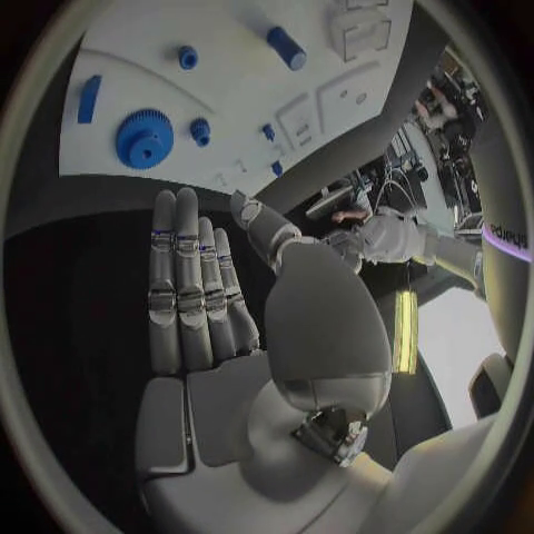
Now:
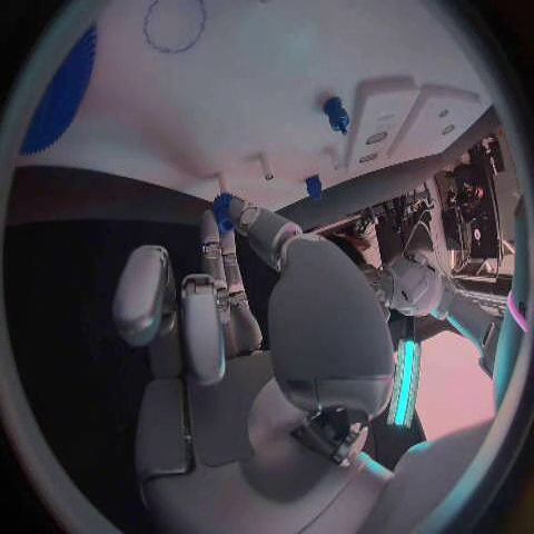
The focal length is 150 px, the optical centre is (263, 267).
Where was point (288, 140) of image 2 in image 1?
[249, 150]
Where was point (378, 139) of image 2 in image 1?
[303, 130]
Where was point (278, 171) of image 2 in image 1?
[249, 166]
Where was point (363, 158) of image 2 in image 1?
[302, 142]
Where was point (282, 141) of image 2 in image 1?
[246, 151]
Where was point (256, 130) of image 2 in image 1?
[232, 151]
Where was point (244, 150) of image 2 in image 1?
[228, 161]
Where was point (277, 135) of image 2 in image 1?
[242, 149]
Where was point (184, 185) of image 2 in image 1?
[200, 184]
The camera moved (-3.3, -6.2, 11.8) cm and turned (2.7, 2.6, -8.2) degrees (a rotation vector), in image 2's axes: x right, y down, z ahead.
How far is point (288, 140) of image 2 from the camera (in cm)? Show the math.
Match in image 1: (249, 150)
Lens distortion: too large to triangulate
Estimated depth ≈ 10.9 cm
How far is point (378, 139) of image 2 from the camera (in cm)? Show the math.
Match in image 1: (303, 130)
Lens distortion: too large to triangulate
Estimated depth ≈ 10.7 cm
